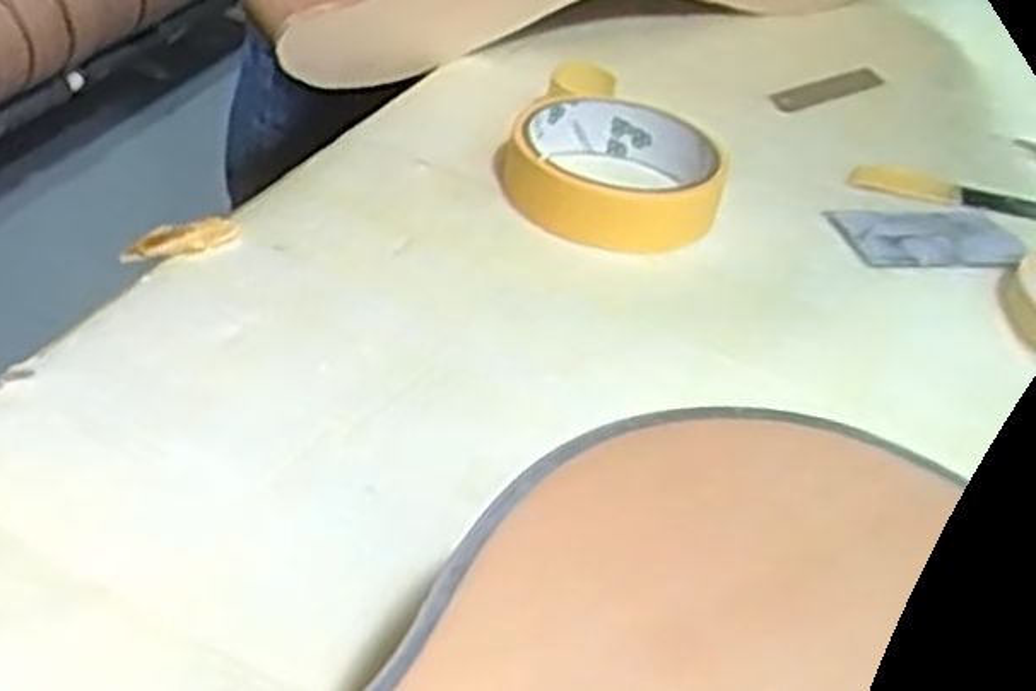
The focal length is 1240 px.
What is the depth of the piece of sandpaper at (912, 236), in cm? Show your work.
Edges: (842, 238), (1020, 239)
Actual size ≈ 7.2 cm
Size in pixels = √((1020 - 842)² + (239 - 238)²) = 178 px
Distance from the camera = focal length × actual size / size in pixels = 1240 × 7.2 / 178 = 50.2 cm
